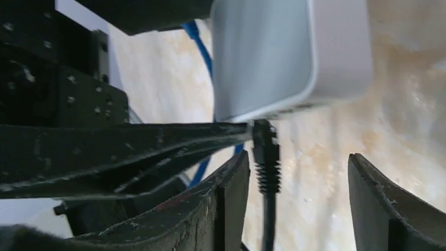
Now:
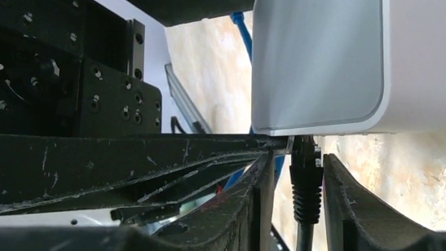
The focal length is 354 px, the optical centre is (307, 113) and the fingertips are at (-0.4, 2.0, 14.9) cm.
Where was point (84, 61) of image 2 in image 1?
[58, 66]
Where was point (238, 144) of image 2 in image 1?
[205, 131]
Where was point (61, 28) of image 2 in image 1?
[36, 36]
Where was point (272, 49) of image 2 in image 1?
[228, 51]
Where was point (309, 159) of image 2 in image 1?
[267, 138]
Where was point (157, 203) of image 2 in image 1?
[131, 194]
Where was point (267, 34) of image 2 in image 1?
[224, 38]
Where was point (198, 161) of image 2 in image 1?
[171, 146]
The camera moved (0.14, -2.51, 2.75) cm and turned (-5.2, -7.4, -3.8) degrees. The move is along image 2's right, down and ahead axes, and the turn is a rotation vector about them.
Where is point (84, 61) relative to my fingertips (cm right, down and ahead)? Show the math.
Same point in image 1: (58, 66)
Lens distortion: small
With the camera's turn undone = (58, 66) rotated by (5.2, 7.4, 3.8) degrees = (122, 24)
Shift in x = 122 - 84 = 38 px
Pixels from centre = 122 - 307 = -185 px
Depth = (focal length * move right - pixels from centre * move ahead) / shift = (354 * 0.14 - (-185) * 2.75) / 38 = (49.56 - (-508.75)) / 38 = 558.31 / 38 = 14.7 cm
Right of the camera = (x - centre x) * depth / focal length = (84 - 307) * 14.7 / 354 = -9.3 cm
Down from the camera = (y - centre y) * depth / focal length = (61 - 113) * 14.7 / 354 = -2.2 cm
From the fingertips = (right, down, depth) - fingertips = (-9.3, -2.2, 14.7) - (-0.4, 2.0, 14.9) = (-8.9, -4.2, -0.2) cm
If I closed now, would that point be between the fingertips? no
